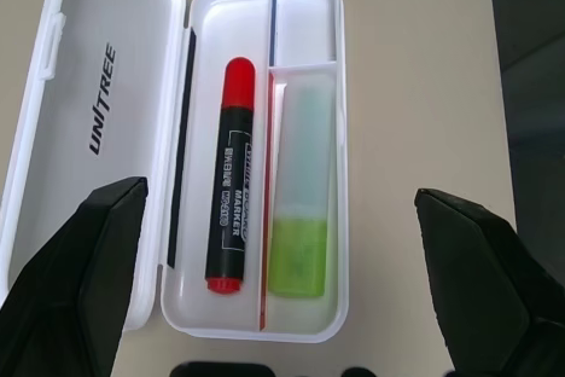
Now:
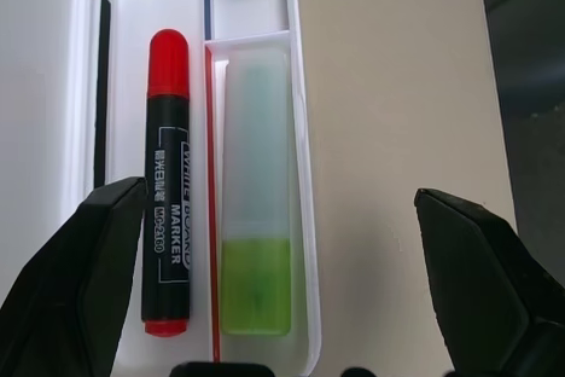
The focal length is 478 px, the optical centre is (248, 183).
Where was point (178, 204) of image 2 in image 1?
[240, 190]
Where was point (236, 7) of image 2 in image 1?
[294, 42]
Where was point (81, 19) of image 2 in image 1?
[174, 47]
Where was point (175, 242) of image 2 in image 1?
[236, 218]
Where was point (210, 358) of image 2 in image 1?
[257, 313]
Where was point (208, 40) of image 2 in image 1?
[271, 66]
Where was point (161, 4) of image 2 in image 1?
[235, 38]
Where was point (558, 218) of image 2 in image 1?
out of view
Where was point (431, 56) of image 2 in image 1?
[451, 85]
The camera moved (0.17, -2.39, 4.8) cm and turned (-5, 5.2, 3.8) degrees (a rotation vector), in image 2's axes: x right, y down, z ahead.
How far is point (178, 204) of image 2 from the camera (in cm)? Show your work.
Match in image 1: (240, 190)
Lens distortion: small
With the camera's turn undone = (240, 190) rotated by (5, -5.2, -3.8) degrees = (195, 150)
Disparity in y = 150 - 204 = -54 px
Pixels from centre = 150 - 183 = -33 px
Depth = (focal length * move down - pixels from centre * move ahead) / disparity = (478 * (-2.39) - (-33) * 4.8) / (-54) = (-1142.42 - (-158.4)) / (-54) = -984.02 / (-54) = 18.2 cm
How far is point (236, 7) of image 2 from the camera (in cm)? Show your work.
Match in image 1: (294, 42)
Lens distortion: small
With the camera's turn undone = (294, 42) rotated by (5, -5.2, -3.8) degrees = (240, -5)
Disparity in y = -5 - 7 = -12 px
Pixels from centre = -5 - 183 = -188 px
Depth = (focal length * move down - pixels from centre * move ahead) / disparity = (478 * (-2.39) - (-188) * 4.8) / (-12) = (-1142.42 - (-902.4)) / (-12) = -240.02 / (-12) = 20.0 cm
